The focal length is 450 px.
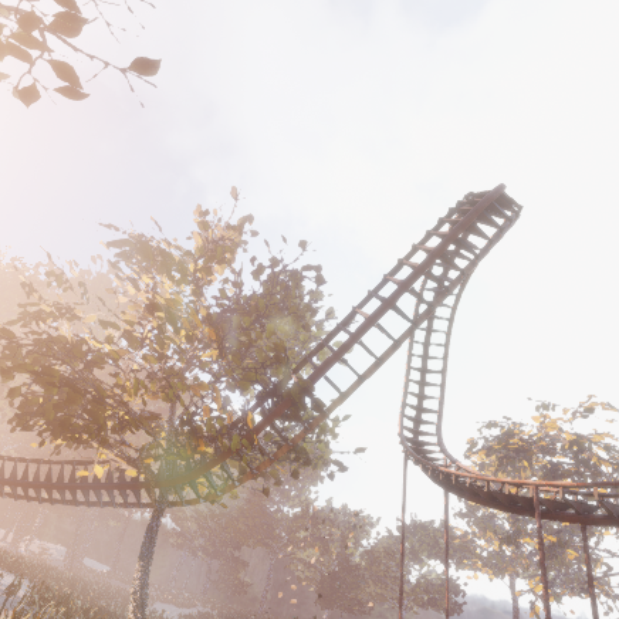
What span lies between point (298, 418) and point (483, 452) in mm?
35108

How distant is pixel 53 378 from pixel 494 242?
1691cm

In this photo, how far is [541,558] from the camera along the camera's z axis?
13887 millimetres

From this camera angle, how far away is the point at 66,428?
14.6m

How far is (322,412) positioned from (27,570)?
3454 cm

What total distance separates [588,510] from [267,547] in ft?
200

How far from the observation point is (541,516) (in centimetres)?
1561

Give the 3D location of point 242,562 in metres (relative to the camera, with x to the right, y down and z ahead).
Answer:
(-11.02, 41.12, 68.50)

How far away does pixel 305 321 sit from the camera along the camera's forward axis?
23.6 metres

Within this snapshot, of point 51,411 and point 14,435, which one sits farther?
point 14,435

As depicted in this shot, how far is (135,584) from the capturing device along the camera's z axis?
16.5m

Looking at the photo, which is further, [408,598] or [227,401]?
[408,598]

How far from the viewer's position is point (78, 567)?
190 ft

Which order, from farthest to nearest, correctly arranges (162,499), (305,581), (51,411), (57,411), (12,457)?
(305,581) → (12,457) → (162,499) → (51,411) → (57,411)

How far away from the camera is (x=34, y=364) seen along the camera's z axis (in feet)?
52.8

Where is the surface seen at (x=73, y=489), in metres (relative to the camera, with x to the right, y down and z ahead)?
(-11.69, 8.89, 20.45)

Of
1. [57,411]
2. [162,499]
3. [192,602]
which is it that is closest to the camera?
[57,411]

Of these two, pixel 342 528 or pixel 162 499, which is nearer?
pixel 162 499

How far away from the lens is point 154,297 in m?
19.3

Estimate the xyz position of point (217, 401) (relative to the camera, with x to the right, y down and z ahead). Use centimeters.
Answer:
(-334, 335, 1575)

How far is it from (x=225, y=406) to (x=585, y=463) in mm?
39912

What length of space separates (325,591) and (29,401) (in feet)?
162

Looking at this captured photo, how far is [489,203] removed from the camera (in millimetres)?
18873
